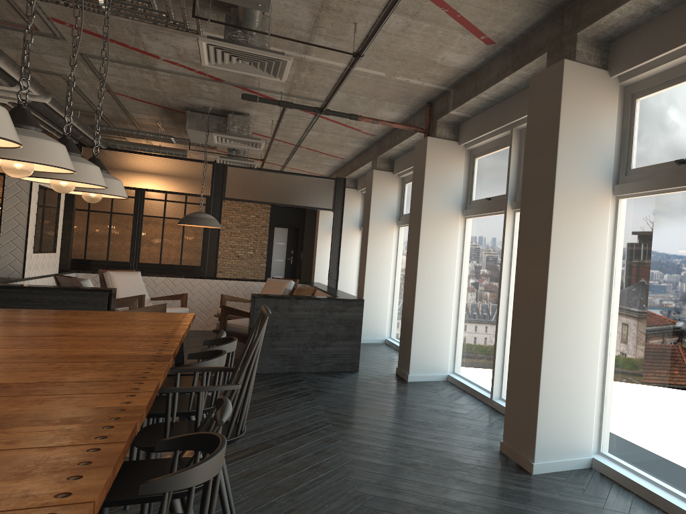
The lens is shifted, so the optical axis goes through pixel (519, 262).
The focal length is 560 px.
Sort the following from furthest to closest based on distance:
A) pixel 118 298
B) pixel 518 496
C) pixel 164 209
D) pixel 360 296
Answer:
pixel 164 209 > pixel 360 296 > pixel 118 298 > pixel 518 496

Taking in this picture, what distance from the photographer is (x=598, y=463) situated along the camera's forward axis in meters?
3.69

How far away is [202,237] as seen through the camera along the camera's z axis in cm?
1019

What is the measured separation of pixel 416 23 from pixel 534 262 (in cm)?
208

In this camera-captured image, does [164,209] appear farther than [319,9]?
Yes

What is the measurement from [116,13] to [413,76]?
7.71 feet

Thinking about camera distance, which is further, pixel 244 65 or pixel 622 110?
pixel 244 65

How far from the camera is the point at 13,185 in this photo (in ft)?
19.1

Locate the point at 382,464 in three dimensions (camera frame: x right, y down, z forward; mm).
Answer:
(-863, 1278, 3532)

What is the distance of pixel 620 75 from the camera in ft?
12.4

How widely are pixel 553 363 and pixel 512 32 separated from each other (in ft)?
8.26

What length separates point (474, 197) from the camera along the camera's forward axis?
6230mm

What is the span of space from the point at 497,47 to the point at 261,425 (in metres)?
3.47

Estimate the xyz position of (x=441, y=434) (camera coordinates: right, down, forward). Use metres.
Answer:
(-0.59, 1.31, 4.23)

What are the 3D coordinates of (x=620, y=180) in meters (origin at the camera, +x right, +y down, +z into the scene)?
(0.69, -0.57, 3.85)

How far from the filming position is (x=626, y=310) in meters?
3.70

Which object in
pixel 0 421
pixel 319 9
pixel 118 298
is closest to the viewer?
pixel 0 421

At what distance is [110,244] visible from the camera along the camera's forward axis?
9.56 m

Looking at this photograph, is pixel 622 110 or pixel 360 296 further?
pixel 360 296

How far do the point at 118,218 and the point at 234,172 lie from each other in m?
2.21

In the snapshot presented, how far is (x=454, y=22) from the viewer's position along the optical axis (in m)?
4.16

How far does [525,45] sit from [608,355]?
245cm

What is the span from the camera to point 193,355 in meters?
3.08
